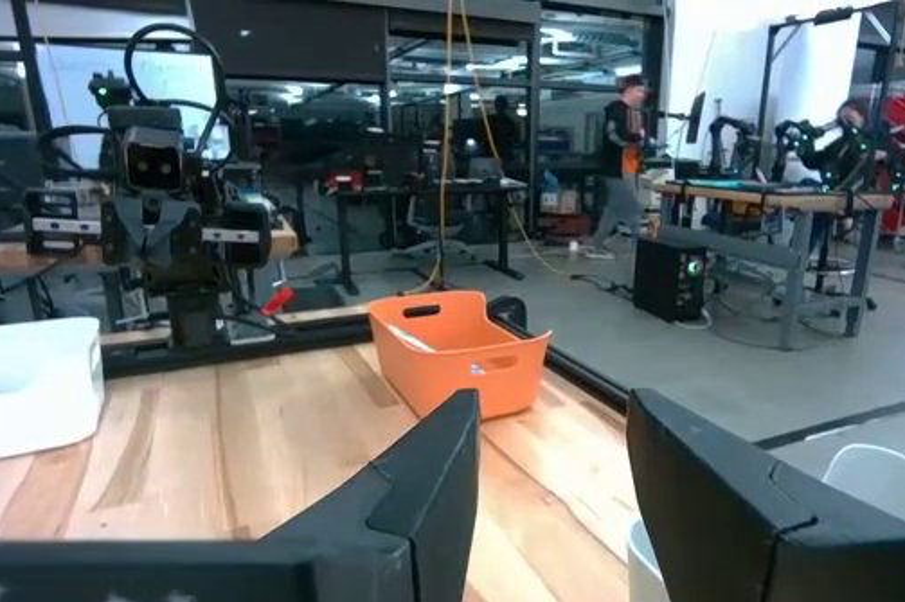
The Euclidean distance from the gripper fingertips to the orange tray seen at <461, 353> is 40.1 centimetres.
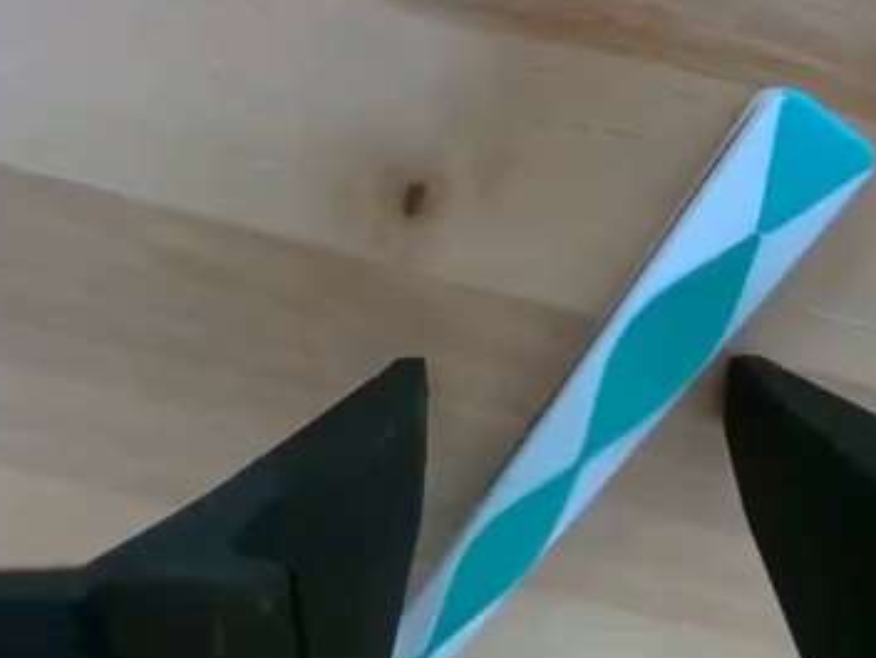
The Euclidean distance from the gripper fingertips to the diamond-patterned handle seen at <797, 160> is 4.1 centimetres.
